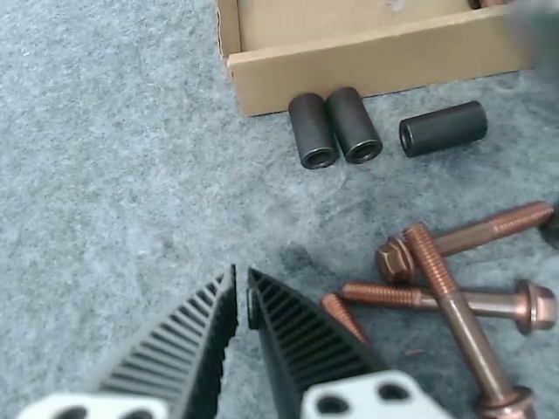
closer to viewer the spot at 344,322 vs the spot at 381,99 = spot at 344,322
true distance the spot at 338,176 to the spot at 144,209 (millimeters) = 94
deeper object, the spot at 306,109 vs the spot at 454,400 = spot at 306,109
